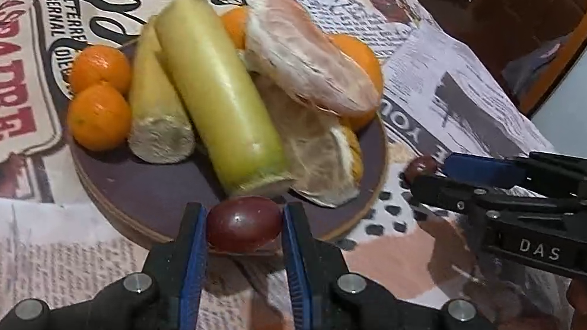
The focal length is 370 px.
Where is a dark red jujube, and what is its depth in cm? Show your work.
Position in the image: (245, 223)
Opposite edges: (244, 196), (244, 253)
Apparent span = 253 − 196 = 57 px
Actual span ≈ 1.9 cm
Distance = focal length × actual span ÷ apparent span = 370 × 1.9 ÷ 57 = 12.3 cm
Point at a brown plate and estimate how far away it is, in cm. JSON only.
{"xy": [152, 196], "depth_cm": 17.8}
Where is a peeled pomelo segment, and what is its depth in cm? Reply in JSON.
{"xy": [309, 72], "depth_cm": 16.3}
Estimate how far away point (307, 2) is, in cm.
39.3
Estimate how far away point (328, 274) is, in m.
0.08
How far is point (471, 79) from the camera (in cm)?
34.4
